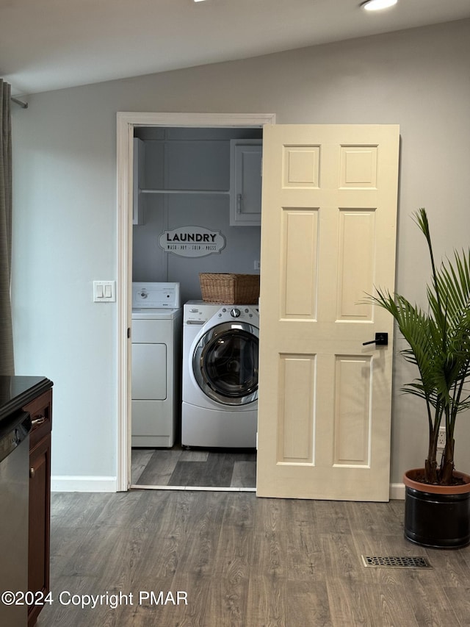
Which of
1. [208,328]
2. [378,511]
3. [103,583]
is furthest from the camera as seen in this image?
[208,328]

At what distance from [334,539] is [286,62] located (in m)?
2.55

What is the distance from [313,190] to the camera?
3.71 meters

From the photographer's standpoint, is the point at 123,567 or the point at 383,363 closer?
the point at 123,567

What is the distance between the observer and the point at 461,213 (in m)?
3.75

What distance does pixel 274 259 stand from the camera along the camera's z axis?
3.76 meters

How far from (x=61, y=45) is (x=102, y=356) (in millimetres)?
1690

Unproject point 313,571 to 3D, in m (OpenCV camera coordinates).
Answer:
(0.34, 1.10, 2.89)

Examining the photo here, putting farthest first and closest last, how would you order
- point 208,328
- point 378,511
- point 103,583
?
point 208,328 > point 378,511 > point 103,583

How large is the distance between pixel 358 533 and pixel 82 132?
263 centimetres

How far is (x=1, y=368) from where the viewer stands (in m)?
3.30

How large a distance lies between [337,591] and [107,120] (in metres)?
2.72

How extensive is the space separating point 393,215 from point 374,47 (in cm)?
94

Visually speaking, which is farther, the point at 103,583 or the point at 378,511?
the point at 378,511

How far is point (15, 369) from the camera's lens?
3.73m

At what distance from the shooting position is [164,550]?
3.09 meters

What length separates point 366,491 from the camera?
3.80 m

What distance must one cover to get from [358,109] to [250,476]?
2324 millimetres

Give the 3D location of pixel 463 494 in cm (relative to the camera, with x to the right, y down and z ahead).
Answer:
(108, 85, 318)

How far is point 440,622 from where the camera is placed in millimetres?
2469

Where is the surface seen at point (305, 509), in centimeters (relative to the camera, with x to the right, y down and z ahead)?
(38, 107, 367)

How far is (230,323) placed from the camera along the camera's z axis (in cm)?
481

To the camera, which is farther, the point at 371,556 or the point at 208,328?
the point at 208,328
